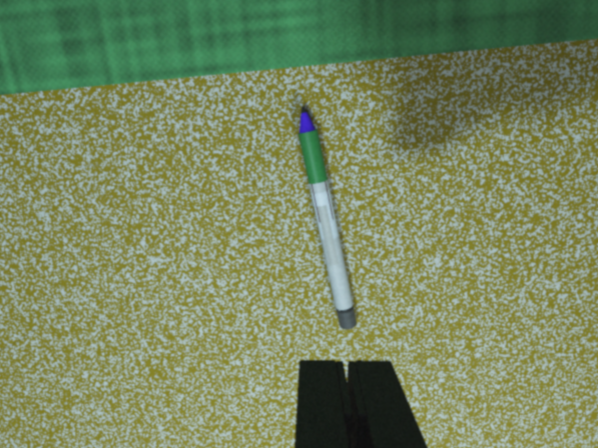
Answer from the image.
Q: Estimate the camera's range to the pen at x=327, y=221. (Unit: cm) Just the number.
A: 20
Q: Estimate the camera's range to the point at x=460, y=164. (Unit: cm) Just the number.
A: 20
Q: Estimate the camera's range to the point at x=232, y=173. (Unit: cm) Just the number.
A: 20
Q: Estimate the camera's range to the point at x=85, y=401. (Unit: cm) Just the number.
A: 23
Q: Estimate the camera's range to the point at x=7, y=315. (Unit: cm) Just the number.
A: 22
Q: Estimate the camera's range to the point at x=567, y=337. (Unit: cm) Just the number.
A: 22
